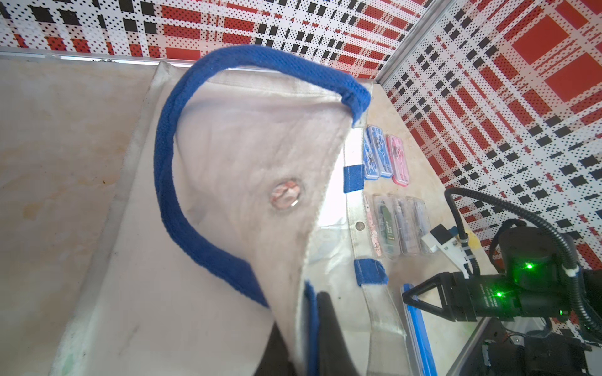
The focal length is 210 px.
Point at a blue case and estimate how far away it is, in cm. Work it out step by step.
Pixel: (375, 132)
Edge pixels: (373, 125), (388, 177)
Size in pixels = sqrt((388 - 373)^2 + (177 - 125)^2) = 54 px
Physical size ≈ 15.7 cm
Depth = focal length * physical size / size in pixels = 210 * 15.7 / 54 = 61.1 cm
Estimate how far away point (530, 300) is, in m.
0.282
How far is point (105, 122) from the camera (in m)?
0.339
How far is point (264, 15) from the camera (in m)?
0.484
